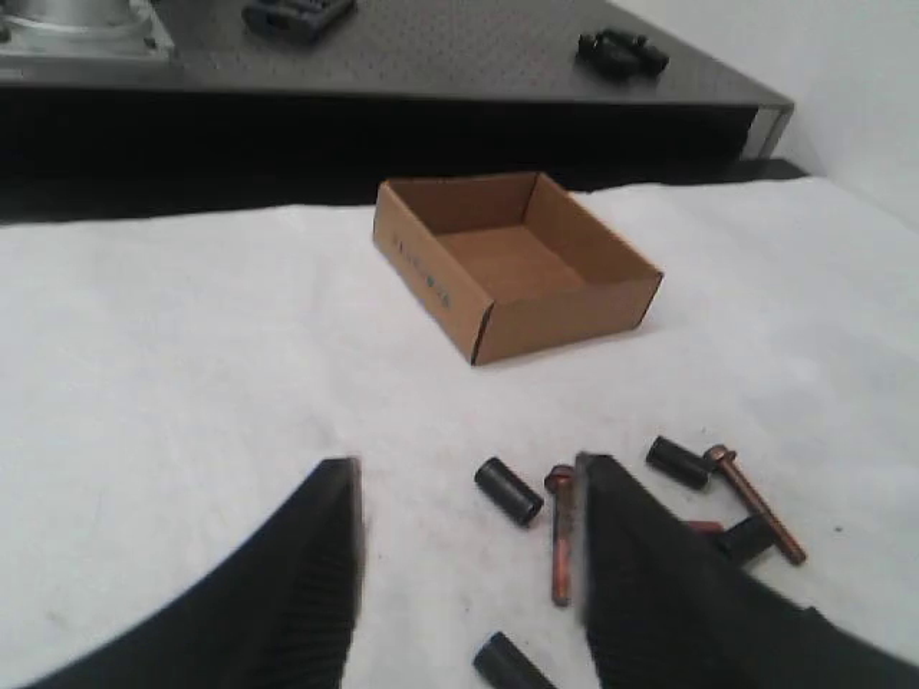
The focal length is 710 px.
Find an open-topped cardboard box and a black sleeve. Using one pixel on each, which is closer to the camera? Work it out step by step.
Open-topped cardboard box: at (560, 315), depth ≈ 45.9 cm
Black sleeve: at (510, 493), depth ≈ 35.4 cm
Depths: 35.4 < 45.9
Closer: black sleeve
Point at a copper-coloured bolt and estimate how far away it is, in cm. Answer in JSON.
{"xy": [560, 521], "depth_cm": 35.4}
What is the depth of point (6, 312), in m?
0.40
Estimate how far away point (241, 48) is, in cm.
64.6
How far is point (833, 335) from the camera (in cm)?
56.8
